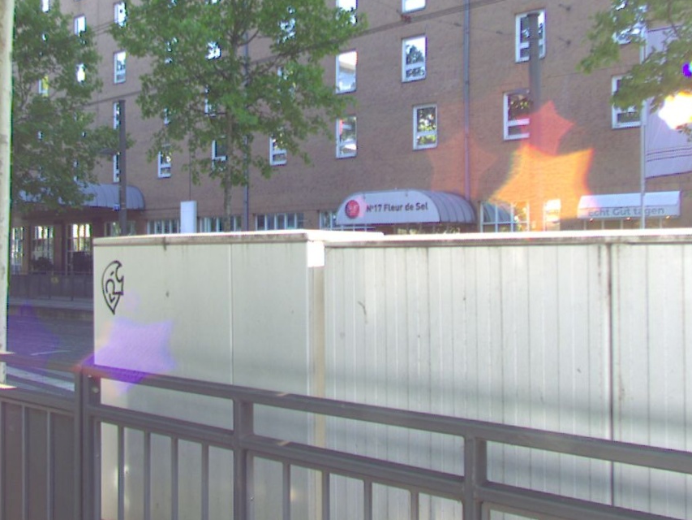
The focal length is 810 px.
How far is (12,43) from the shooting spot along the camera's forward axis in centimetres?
411

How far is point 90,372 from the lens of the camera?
38.0 feet

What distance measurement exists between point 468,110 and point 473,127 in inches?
28.0

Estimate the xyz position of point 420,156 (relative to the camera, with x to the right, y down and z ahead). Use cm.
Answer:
(288, -402, 3297)

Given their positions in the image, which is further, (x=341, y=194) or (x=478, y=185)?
(x=341, y=194)

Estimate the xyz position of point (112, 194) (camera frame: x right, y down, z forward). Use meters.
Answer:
(-7.17, -1.93, 24.10)

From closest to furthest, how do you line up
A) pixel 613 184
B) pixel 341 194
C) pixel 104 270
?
pixel 104 270 < pixel 613 184 < pixel 341 194

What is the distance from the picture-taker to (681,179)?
90.2 feet

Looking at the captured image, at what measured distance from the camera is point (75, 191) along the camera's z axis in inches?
1114

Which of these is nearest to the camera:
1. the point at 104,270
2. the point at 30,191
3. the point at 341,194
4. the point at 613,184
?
the point at 104,270

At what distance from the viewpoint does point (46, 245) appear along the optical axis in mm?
48793

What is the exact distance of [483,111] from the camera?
31461 mm

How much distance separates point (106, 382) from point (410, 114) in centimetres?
2448

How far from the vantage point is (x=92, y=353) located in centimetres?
1378

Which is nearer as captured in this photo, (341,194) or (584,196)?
(584,196)

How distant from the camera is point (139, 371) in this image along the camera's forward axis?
38.3 ft

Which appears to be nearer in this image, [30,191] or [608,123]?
[608,123]

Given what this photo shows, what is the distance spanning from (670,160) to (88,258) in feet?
73.0

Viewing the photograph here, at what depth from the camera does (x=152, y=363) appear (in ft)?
42.1

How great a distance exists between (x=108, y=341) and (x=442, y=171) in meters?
18.8

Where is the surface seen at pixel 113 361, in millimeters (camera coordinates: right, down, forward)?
(-3755, 1595, 12725)

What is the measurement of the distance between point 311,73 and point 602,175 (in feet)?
44.7

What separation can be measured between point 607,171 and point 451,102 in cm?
650
